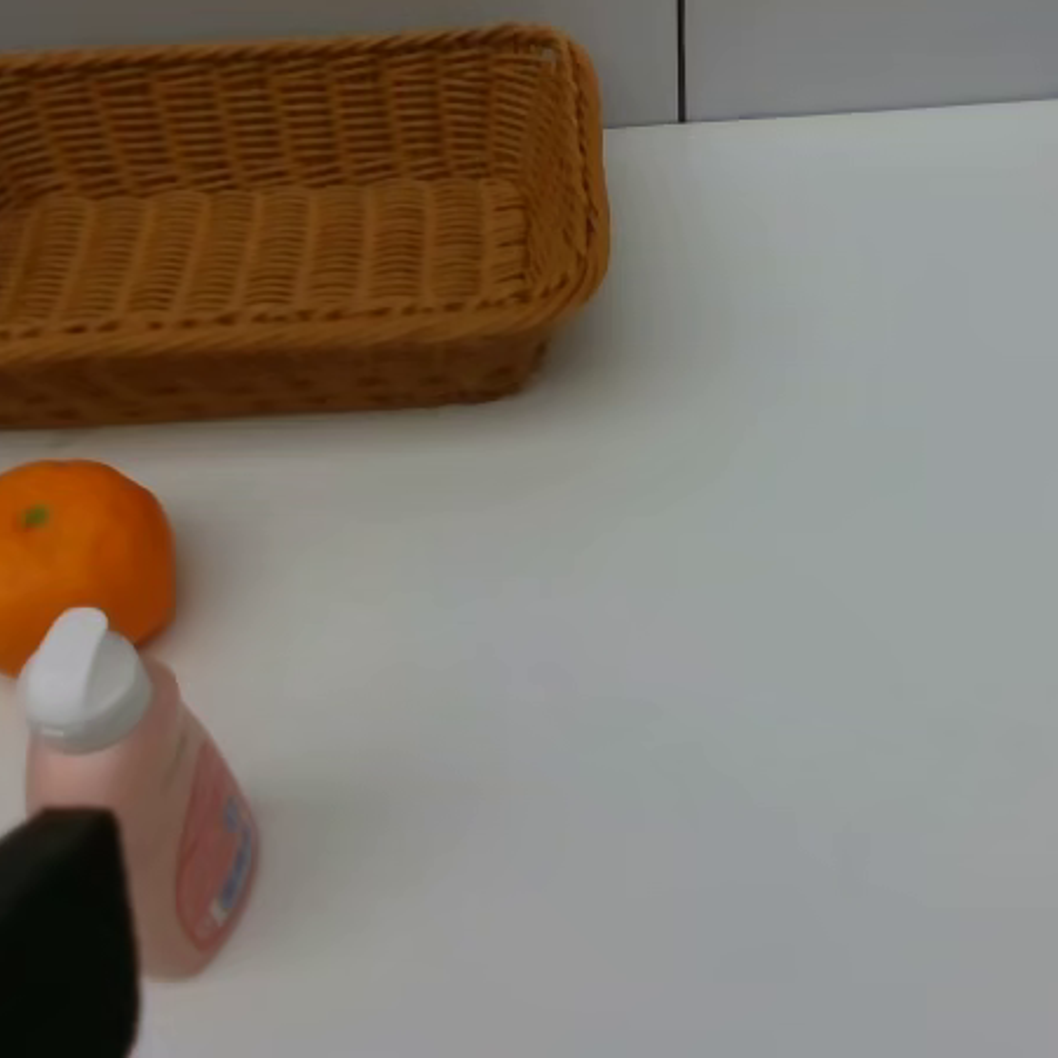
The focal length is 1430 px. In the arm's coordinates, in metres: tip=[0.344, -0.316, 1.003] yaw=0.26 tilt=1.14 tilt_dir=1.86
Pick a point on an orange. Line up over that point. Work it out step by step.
Orange: at (50, 559)
Spot straight below the gripper: below the image
Error right in the image ≈ -0.182 m
Error up in the image ≈ 0.229 m
Image right, in the arm's axes = (cos(yaw), sin(yaw)) = (cos(0.26), sin(0.26)) = (0.966, 0.257)
Image up, in the arm's axes = (-sin(yaw), cos(yaw)) = (-0.257, 0.966)
Move = error right × image right + error up × image up = -0.182 × (0.966, 0.257) + 0.229 × (-0.257, 0.966) = (-0.235, 0.174) m
Goal = tip + move = (0.344, -0.316) + (-0.235, 0.174) = (0.109, -0.142) m
Length of the move = √((-0.235)² + 0.174²) = 0.292 m
Lined up to begin with (within 0.02 m)? 0.292 ≥ 0.02, so no
